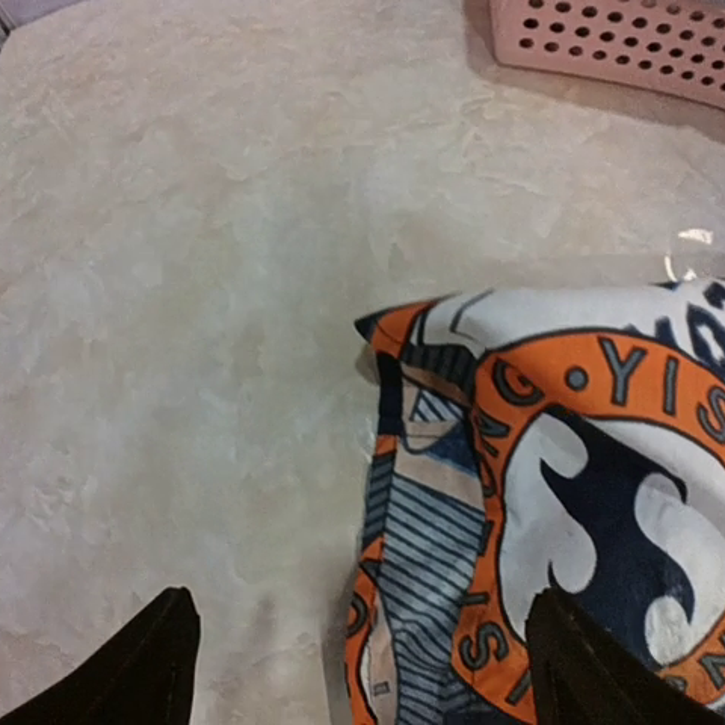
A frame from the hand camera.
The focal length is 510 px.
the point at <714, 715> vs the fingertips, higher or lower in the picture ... lower
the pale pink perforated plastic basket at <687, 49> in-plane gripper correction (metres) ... right 0.18; up 0.15
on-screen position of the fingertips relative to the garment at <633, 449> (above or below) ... below
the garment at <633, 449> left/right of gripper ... right
